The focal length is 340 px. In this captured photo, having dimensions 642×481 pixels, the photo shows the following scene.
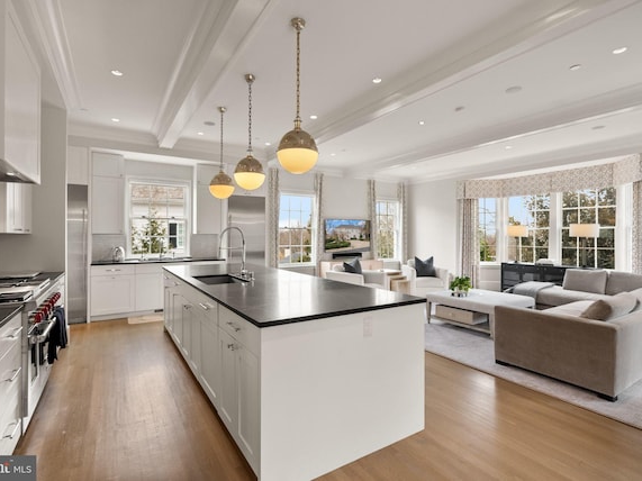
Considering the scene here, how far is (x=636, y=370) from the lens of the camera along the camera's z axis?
9.82ft

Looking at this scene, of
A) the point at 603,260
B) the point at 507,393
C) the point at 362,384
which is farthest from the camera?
the point at 603,260

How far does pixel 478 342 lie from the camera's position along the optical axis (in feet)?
14.1

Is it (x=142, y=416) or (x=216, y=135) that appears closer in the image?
(x=142, y=416)

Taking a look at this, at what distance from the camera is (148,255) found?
620 cm

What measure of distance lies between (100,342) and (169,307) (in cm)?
96

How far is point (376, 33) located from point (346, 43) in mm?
271

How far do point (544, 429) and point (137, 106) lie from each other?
5.49 metres

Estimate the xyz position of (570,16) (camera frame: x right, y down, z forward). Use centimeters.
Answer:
(171, -154, 233)

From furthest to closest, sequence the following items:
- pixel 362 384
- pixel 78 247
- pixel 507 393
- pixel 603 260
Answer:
pixel 603 260 → pixel 78 247 → pixel 507 393 → pixel 362 384

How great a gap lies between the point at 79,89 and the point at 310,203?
15.9 ft

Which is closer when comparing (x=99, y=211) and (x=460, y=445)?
(x=460, y=445)

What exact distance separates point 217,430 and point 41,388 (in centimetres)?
155

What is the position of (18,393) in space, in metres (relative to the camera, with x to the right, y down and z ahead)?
(-1.91, 0.97, 2.12)

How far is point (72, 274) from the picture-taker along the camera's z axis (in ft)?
16.6

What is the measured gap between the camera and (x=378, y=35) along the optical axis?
286 centimetres

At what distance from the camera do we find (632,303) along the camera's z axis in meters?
3.06

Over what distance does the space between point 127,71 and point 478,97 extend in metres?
3.95

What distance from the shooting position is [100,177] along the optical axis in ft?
17.7

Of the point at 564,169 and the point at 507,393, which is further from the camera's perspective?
the point at 564,169

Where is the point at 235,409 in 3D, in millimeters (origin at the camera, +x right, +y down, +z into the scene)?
(-529, 1047, 2083)

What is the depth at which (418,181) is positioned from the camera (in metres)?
9.04

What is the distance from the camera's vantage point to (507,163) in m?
7.07
